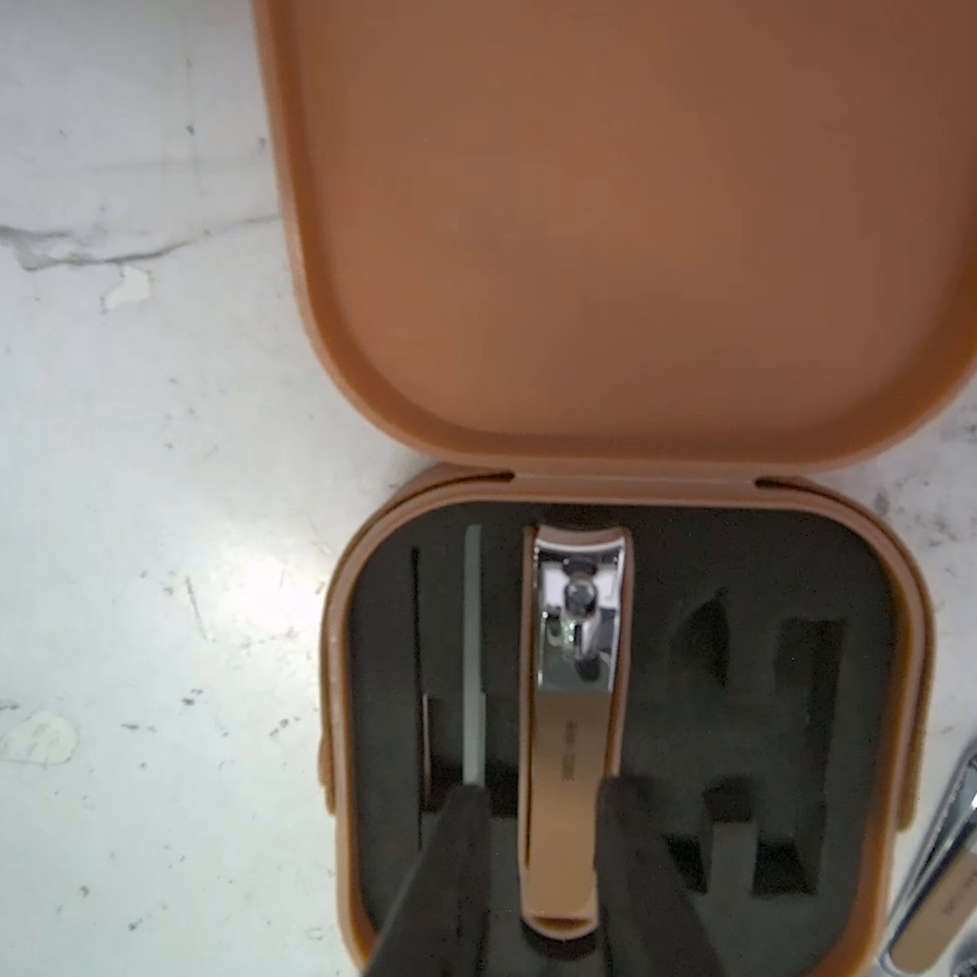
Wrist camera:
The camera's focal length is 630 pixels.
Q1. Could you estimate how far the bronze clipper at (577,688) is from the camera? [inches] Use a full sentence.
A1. The z-distance from the camera to the bronze clipper at (577,688) is 4 in.

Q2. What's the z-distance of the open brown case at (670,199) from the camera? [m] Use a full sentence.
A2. Seen from the camera, the open brown case at (670,199) lies at a depth of 0.10 m.

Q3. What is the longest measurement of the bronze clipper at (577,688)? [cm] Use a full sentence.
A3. The real-world length of the bronze clipper at (577,688) comes to approximately 8 cm.

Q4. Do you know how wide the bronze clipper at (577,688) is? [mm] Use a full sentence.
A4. The breadth of the bronze clipper at (577,688) is about 17 mm.

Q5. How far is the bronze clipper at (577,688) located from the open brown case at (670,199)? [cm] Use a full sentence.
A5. The distance of the bronze clipper at (577,688) from the open brown case at (670,199) is about 8 cm.

